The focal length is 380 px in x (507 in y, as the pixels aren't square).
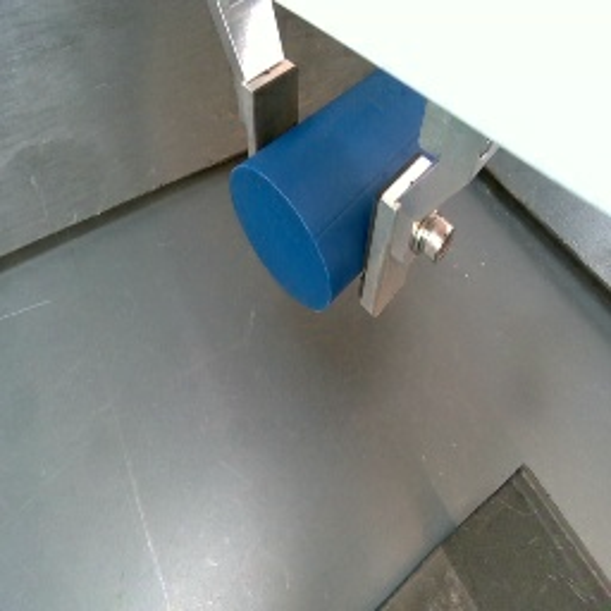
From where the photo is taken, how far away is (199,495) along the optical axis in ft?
0.53

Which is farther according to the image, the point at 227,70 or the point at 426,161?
the point at 227,70

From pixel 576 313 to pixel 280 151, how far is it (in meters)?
0.19

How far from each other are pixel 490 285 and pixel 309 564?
0.15m

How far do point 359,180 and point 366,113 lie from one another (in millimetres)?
27

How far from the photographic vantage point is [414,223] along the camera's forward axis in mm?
109

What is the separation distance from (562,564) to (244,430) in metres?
0.13

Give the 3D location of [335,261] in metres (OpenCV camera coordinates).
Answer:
(0.012, -0.011, 0.121)

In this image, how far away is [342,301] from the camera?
20.8cm

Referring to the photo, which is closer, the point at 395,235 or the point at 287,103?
the point at 395,235

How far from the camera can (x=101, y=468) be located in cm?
16.5

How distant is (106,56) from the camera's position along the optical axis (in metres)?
0.21

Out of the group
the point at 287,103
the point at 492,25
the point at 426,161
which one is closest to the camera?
the point at 492,25

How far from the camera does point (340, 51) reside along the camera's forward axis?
266mm

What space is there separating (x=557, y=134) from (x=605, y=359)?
18.5 cm

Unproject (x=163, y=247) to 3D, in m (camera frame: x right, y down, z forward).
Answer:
(-0.080, -0.027, 0.222)

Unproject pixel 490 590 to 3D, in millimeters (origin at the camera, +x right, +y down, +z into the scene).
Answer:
(71, 78, 137)

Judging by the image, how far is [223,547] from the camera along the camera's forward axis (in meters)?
0.15

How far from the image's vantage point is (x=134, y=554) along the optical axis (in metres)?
0.15

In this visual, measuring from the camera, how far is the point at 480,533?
0.14m

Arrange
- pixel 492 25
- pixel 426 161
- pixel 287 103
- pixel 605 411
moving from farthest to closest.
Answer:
pixel 605 411
pixel 287 103
pixel 426 161
pixel 492 25

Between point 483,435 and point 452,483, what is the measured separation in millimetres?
25

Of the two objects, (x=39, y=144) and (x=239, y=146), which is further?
(x=239, y=146)
